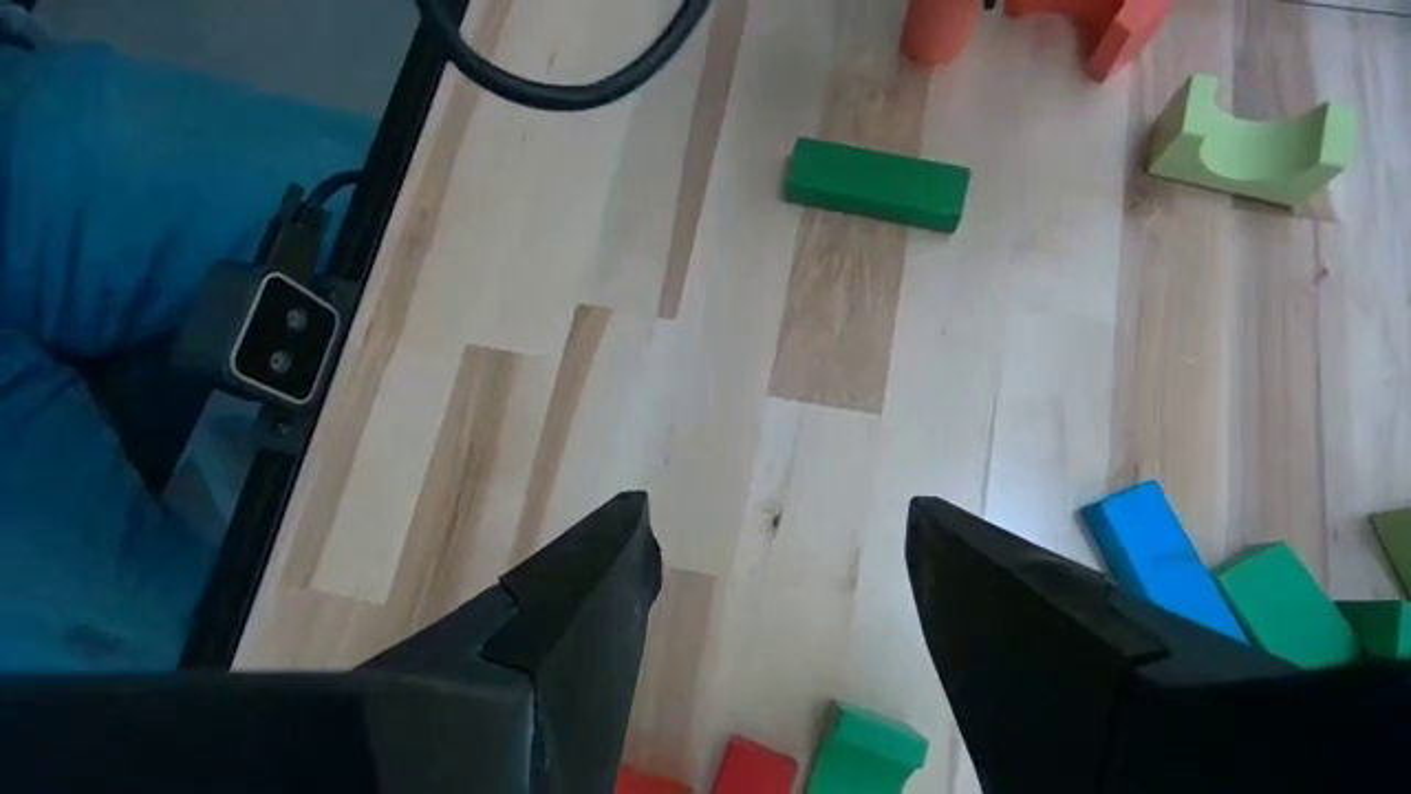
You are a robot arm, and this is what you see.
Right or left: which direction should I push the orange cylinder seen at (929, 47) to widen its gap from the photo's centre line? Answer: right
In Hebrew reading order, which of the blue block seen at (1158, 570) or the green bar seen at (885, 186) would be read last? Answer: the green bar
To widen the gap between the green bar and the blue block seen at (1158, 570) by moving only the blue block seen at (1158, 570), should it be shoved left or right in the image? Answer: right
